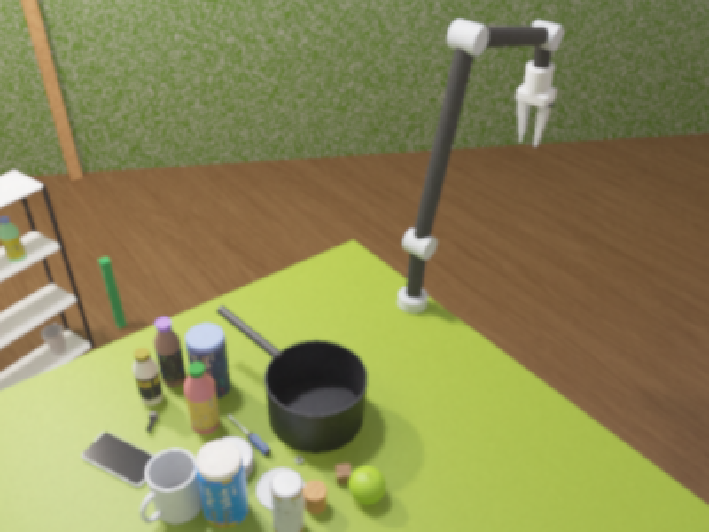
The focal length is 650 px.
Give me the direct distance from the mug at pixel (171,476) to the jar at pixel (222,483).
A. 0.2 metres
B. 1.7 metres
C. 0.8 metres
D. 0.4 metres
A. 0.2 metres

Measure the straight-line distance from the can at pixel (288,504) to the point at (557,371).
A. 1.7 metres
B. 1.0 metres
A. 1.7 metres

From this vantage point, how far off is the mug at pixel (171,476)?
A. 0.3 metres
B. 1.1 metres
C. 0.6 metres
B. 1.1 metres

how far away is the bottle at pixel (169,353) from the point at (18,249)
A. 1.1 metres
B. 0.7 metres
A. 1.1 metres

What's the distance from my viewpoint to the point at (557,371)?
A. 0.8 metres
B. 2.5 metres
C. 1.4 metres
D. 0.5 metres
B. 2.5 metres

What's the 3D distance the point at (163,323) to the point at (275,508)?
A. 0.3 metres
B. 0.4 metres
C. 0.2 metres
B. 0.4 metres

